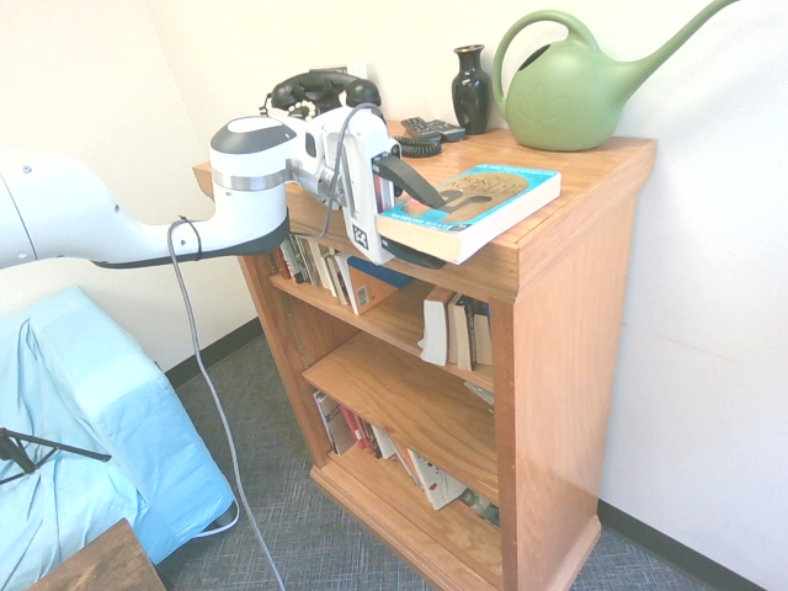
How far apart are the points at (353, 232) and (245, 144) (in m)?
0.176
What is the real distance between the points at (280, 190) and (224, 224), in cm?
8.9
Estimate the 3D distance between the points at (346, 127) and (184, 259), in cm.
27.1
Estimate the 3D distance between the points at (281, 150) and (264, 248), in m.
0.134
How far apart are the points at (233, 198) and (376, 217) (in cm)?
18.7
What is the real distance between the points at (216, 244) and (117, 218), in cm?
12.6
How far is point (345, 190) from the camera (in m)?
0.616
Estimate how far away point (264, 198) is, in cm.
62.6
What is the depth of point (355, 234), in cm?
66.4
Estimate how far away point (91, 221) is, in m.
0.505
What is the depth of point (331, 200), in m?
0.637
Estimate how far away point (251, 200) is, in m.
0.620
